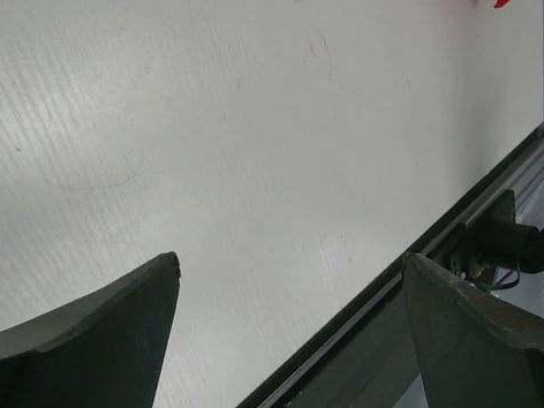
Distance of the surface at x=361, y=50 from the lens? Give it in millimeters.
386 mm from the camera.
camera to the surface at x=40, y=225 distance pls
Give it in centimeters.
Roughly 23.8 cm.
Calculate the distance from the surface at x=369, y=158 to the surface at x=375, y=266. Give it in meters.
I'd say 0.110 m.
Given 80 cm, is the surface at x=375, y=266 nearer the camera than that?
Yes.
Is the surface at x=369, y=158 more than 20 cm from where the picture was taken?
Yes.
